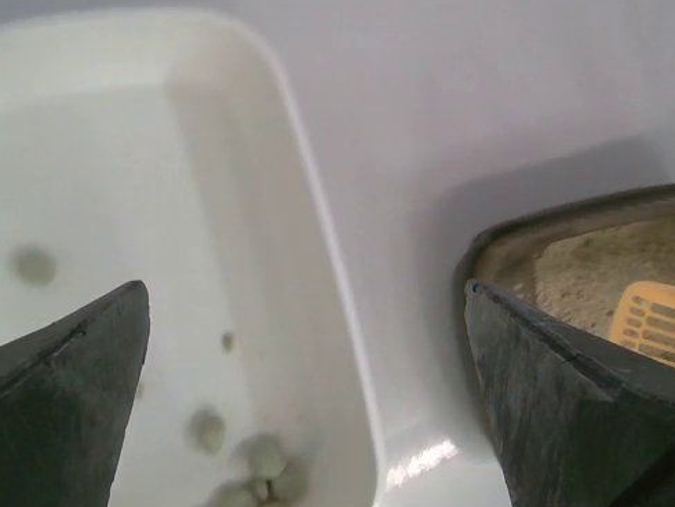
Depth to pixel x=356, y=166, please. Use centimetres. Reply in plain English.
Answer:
Relative to the camera, pixel x=356, y=166 sits at a depth of 54.0 cm.
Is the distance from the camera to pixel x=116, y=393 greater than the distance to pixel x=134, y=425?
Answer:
no
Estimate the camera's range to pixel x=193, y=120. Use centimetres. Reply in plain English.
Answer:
Pixel x=193, y=120 lies at roughly 49.5 cm from the camera.
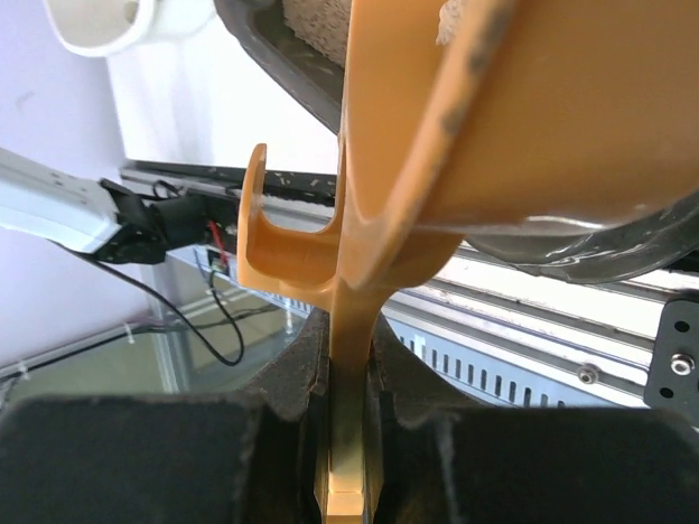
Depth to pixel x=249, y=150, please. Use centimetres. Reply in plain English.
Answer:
Relative to the camera, pixel x=249, y=150 sits at a depth of 47.0 cm.
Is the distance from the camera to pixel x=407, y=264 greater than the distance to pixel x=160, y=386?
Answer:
no
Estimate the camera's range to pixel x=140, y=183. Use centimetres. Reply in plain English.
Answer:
Pixel x=140, y=183 lies at roughly 72.4 cm from the camera.
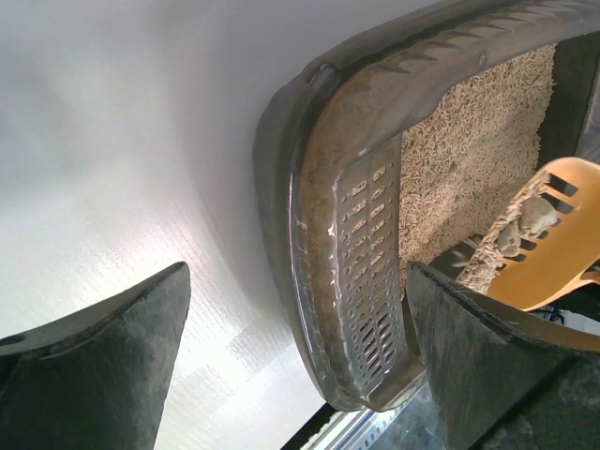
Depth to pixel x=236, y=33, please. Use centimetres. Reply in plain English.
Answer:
Relative to the camera, pixel x=236, y=33 sits at a depth of 18.0 cm.
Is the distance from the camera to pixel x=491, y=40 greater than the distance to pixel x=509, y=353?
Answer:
yes
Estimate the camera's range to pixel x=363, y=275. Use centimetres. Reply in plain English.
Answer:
Pixel x=363, y=275 lies at roughly 19.7 cm from the camera.
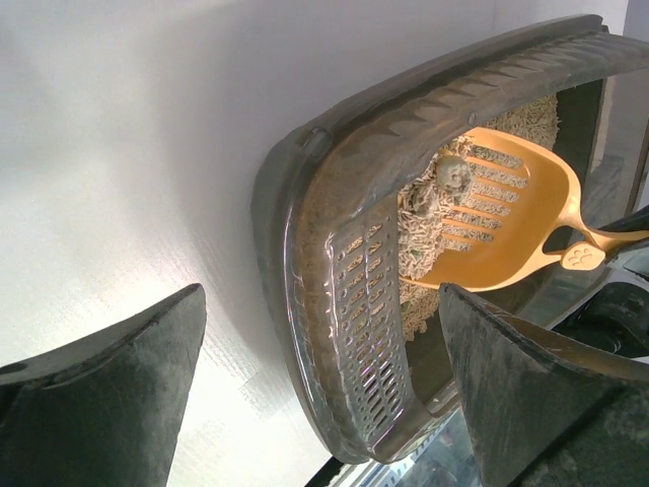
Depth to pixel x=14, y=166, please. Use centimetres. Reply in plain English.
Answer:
Relative to the camera, pixel x=14, y=166 sits at a depth of 15.1 cm.
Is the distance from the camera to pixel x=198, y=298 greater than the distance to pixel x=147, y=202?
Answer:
no
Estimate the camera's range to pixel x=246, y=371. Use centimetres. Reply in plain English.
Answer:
Pixel x=246, y=371 lies at roughly 26.6 cm from the camera.
